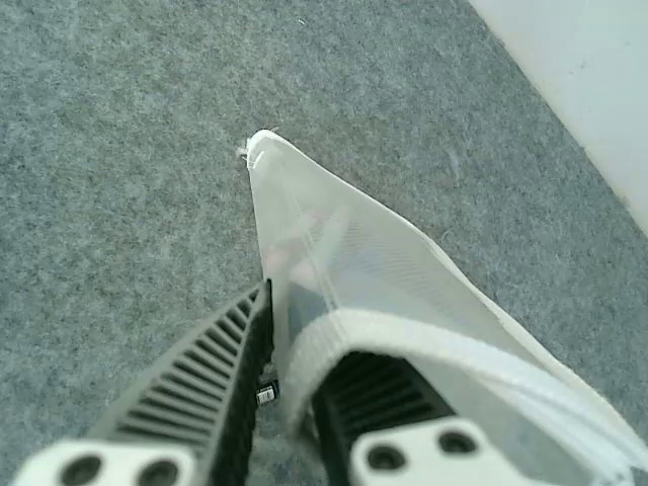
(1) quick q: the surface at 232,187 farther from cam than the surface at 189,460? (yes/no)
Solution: Yes
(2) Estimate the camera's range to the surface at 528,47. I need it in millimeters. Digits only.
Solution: 372
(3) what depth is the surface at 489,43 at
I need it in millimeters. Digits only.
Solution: 370
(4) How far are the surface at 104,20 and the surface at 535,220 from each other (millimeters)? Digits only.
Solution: 325
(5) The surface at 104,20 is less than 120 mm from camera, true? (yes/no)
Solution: No
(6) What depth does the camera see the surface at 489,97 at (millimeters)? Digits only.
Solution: 364
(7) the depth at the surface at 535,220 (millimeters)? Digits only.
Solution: 363
